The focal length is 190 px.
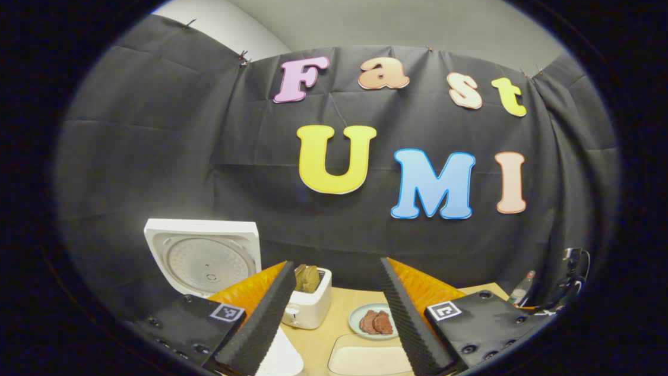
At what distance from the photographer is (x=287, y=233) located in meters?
0.87

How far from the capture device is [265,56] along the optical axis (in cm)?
145.8

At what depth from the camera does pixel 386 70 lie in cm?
75.1

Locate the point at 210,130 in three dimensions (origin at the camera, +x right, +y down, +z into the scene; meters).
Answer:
(-0.701, -0.358, 0.864)

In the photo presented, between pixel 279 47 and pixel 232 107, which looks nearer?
pixel 232 107

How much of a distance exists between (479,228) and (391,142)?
0.60 metres

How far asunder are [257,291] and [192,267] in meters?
0.36

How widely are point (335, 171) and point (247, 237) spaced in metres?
0.55

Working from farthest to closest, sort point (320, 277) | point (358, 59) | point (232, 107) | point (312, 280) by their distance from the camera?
point (232, 107)
point (358, 59)
point (320, 277)
point (312, 280)

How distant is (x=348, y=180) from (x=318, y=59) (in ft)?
2.63

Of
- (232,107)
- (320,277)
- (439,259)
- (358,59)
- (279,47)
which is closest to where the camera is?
(320,277)

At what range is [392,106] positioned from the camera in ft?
2.48

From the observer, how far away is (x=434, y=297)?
8.2cm

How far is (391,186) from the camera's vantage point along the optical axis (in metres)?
0.77

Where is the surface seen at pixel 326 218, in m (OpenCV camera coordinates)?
(-0.032, 0.155, 0.829)

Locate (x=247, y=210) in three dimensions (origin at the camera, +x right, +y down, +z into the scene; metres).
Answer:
(-0.449, 0.136, 0.907)

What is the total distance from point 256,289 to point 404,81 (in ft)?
3.25

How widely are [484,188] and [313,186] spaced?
30.72 inches

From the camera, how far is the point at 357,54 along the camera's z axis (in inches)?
31.38

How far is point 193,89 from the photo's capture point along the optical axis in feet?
2.23

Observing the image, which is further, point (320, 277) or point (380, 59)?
point (380, 59)

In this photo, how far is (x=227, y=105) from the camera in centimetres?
94.1

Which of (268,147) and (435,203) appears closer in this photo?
(435,203)
